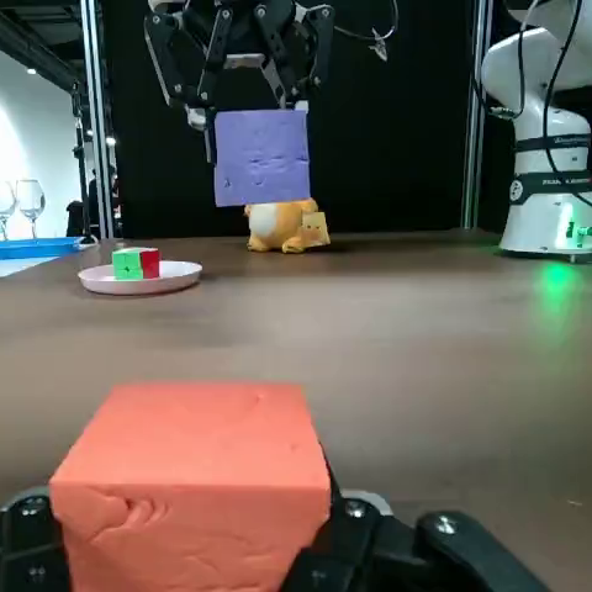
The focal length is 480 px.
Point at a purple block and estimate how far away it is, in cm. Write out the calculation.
Position in the image: (263, 144)
Endpoints: (258, 110), (263, 203)
Apparent span = sqrt((263 - 258)^2 + (203 - 110)^2) = 93 px
Actual span: about 7.4 cm
Depth = focal length * actual span / apparent span = 480 * 7.4 / 93 = 38.2 cm
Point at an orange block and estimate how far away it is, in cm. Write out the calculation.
Position in the image: (191, 486)
Endpoints: (51, 487), (328, 487)
Apparent span = 328 - 51 = 277 px
Actual span: about 5.9 cm
Depth = focal length * actual span / apparent span = 480 * 5.9 / 277 = 10.2 cm
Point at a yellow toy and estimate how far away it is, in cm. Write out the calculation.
Position in the image: (290, 227)
Endpoints: (251, 230), (325, 223)
Apparent span = sqrt((325 - 251)^2 + (230 - 223)^2) = 74 px
Actual span: about 16.2 cm
Depth = focal length * actual span / apparent span = 480 * 16.2 / 74 = 105.1 cm
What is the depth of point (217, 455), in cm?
11.0
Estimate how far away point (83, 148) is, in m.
1.600
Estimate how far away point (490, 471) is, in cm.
21.9
